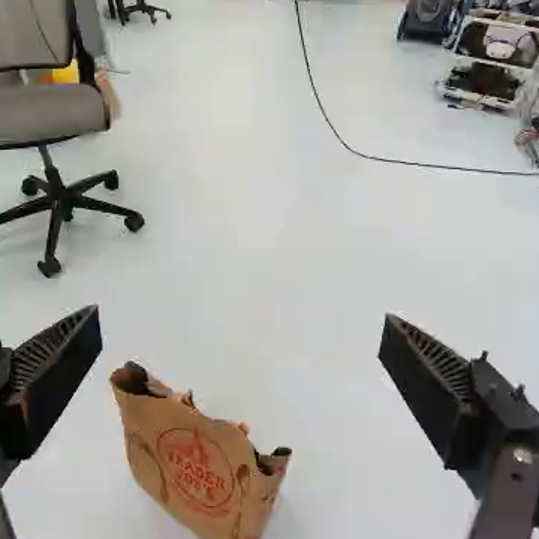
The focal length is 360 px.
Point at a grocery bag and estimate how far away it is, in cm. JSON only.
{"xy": [198, 470], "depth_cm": 68.8}
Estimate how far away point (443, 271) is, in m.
1.44
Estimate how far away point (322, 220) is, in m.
1.66
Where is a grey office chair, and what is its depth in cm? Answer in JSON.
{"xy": [8, 44], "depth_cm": 104.5}
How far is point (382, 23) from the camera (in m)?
5.25
